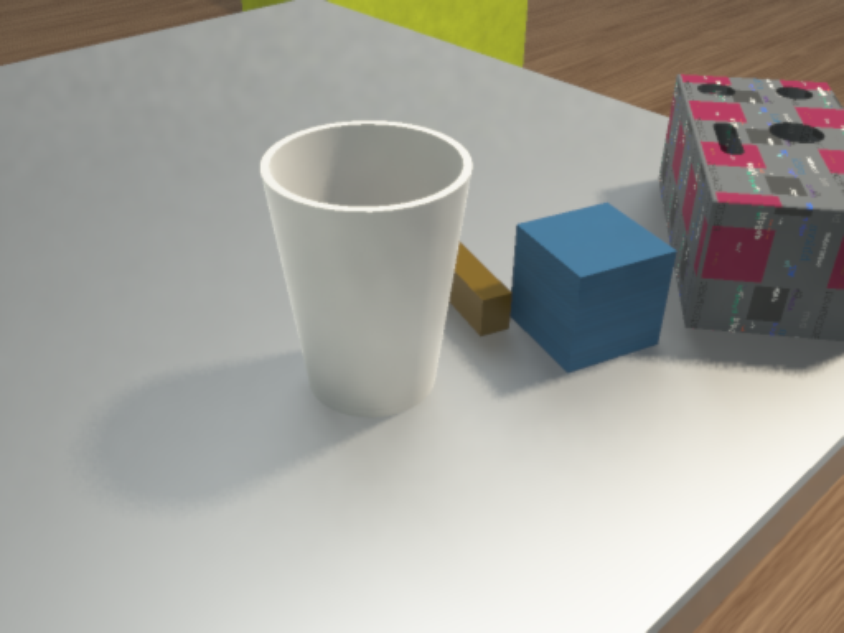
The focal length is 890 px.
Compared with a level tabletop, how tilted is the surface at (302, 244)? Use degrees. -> 83
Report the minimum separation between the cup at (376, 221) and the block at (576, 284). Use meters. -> 0.042
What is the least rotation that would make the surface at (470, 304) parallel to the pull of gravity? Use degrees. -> 1
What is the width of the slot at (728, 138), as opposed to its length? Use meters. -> 0.011
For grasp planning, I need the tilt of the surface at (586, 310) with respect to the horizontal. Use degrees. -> 90
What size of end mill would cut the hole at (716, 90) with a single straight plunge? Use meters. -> 0.020
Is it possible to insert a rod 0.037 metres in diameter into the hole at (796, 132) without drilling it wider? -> No.
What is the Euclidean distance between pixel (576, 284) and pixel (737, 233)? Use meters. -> 0.077
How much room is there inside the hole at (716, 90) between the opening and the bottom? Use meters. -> 0.005
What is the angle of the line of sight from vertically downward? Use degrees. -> 55
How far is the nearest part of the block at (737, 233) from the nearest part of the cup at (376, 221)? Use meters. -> 0.109
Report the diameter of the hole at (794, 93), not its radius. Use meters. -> 0.019
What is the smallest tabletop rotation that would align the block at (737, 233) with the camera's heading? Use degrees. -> 7
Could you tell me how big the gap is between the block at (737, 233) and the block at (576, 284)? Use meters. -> 0.019
